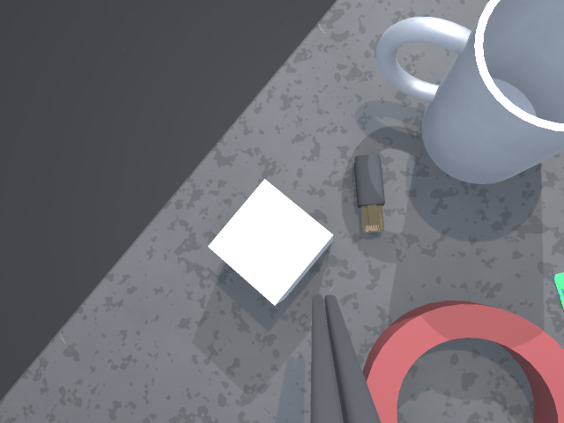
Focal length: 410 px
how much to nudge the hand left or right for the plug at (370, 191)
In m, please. right: 0.033
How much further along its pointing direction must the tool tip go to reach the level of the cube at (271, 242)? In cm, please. 5.4
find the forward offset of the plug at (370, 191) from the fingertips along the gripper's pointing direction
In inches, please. 3.6
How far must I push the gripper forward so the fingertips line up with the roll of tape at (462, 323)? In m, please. 0.047
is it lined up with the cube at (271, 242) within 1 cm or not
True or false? false
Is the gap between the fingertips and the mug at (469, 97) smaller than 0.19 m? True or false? true
